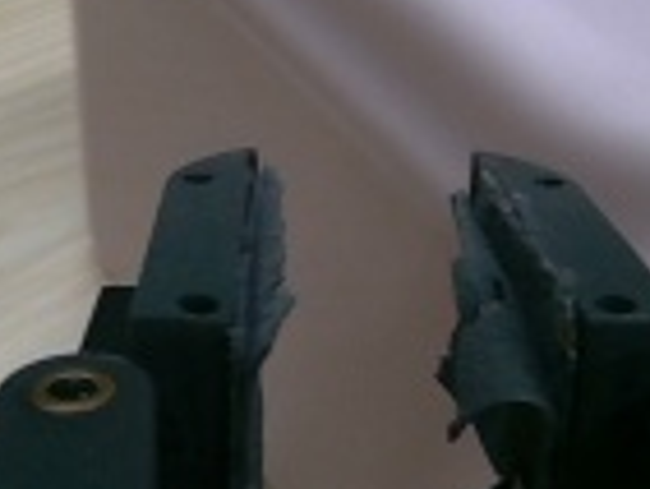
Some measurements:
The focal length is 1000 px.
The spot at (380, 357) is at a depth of 168 millimeters.
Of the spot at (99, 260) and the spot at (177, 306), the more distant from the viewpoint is the spot at (99, 260).
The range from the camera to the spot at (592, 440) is 78 millimeters.
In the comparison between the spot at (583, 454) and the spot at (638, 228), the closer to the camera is the spot at (583, 454).
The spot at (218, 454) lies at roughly 77 millimeters from the camera.
